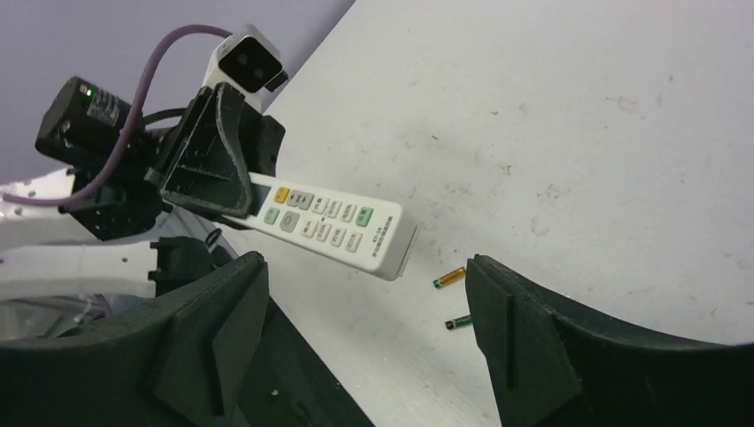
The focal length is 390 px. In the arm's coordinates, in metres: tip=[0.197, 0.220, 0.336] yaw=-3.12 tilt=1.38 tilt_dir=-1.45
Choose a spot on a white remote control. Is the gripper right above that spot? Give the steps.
White remote control: at (356, 229)
Where the gripper would land: (507, 361)
Gap right in the picture ≈ -0.019 m
Gap up in the picture ≈ 0.029 m
Picture right, in the arm's axes = (cos(yaw), sin(yaw)) = (cos(-3.12), sin(-3.12)) = (-1.000, -0.022)
Picture up, in the arm's axes = (-sin(yaw), cos(yaw)) = (0.022, -1.000)
Move = gap right × picture right + gap up × picture up = -0.019 × (-1.000, -0.022) + 0.029 × (0.022, -1.000) = (0.020, -0.029) m
Target = tip + move = (0.197, 0.220) + (0.020, -0.029) = (0.217, 0.191) m
Length of the move = √(0.020² + (-0.029)²) = 0.035 m
Lined up (within 0.02 m)? 0.035 ≥ 0.02, so no
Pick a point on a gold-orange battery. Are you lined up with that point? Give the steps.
Gold-orange battery: at (456, 275)
Where the gripper would land: (507, 361)
Gap right in the picture ≈ -0.045 m
Gap up in the picture ≈ 0.101 m
Picture right, in the arm's axes = (cos(yaw), sin(yaw)) = (cos(-3.12), sin(-3.12)) = (-1.000, -0.022)
Picture up, in the arm's axes = (-sin(yaw), cos(yaw)) = (0.022, -1.000)
Move = gap right × picture right + gap up × picture up = -0.045 × (-1.000, -0.022) + 0.101 × (0.022, -1.000) = (0.047, -0.100) m
Target = tip + move = (0.197, 0.220) + (0.047, -0.100) = (0.244, 0.120) m
Length of the move = √(0.047² + (-0.100)²) = 0.110 m
Lined up (within 0.02 m)? 0.110 ≥ 0.02, so no
